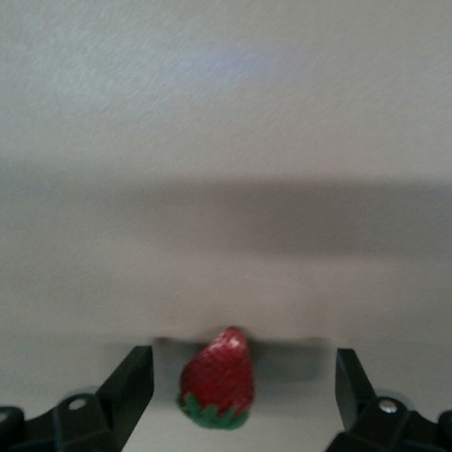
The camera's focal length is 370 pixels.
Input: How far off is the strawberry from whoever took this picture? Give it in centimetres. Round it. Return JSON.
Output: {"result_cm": 14}
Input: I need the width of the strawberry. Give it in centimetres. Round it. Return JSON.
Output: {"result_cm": 3}
